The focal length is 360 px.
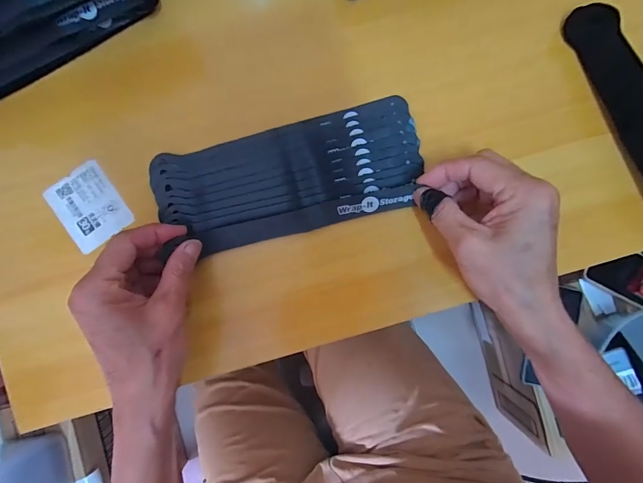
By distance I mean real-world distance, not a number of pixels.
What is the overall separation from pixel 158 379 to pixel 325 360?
251 millimetres

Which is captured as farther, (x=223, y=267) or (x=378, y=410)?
(x=378, y=410)

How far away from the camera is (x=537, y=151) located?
282 mm

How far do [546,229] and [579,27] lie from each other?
17.5 centimetres

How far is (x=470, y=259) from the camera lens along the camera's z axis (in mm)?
223

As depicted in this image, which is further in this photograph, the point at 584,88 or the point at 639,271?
the point at 639,271

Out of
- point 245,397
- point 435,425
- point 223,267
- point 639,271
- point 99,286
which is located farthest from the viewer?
point 639,271

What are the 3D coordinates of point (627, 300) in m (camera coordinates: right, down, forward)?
(0.489, 0.094, 0.591)

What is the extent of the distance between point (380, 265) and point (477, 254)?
0.08 m

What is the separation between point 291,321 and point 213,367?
0.221ft

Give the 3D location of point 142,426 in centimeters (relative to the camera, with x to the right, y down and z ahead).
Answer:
(-10.7, 11.1, 21.1)

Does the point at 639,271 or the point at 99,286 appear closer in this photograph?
the point at 99,286

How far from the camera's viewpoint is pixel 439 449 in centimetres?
36.8

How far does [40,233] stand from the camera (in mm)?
313

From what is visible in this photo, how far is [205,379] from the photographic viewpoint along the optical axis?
0.45m

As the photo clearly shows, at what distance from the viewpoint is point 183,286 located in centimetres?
24.2

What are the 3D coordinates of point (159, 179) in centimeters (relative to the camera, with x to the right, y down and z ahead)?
(-12.2, -4.7, 26.7)

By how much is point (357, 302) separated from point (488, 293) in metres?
0.09

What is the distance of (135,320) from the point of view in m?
0.21

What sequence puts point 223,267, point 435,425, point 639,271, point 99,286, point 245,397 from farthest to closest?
1. point 639,271
2. point 245,397
3. point 435,425
4. point 223,267
5. point 99,286

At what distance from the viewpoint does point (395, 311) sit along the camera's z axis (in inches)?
10.89

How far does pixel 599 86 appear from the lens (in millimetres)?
276

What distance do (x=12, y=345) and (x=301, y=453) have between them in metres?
0.31
